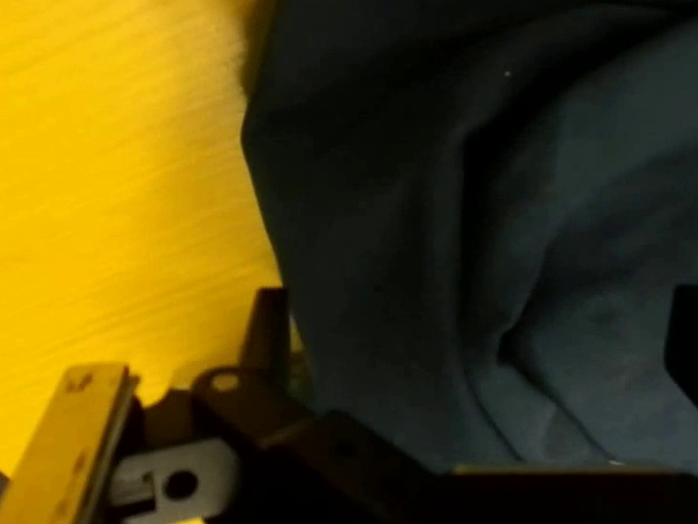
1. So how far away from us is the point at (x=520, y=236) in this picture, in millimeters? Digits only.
219
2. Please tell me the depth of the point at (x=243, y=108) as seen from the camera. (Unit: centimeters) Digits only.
23.5
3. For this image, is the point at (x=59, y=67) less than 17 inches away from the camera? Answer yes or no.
Yes.
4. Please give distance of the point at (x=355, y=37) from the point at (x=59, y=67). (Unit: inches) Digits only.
3.7
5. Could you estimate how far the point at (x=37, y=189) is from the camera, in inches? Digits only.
9.8
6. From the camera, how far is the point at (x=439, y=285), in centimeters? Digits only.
21.8
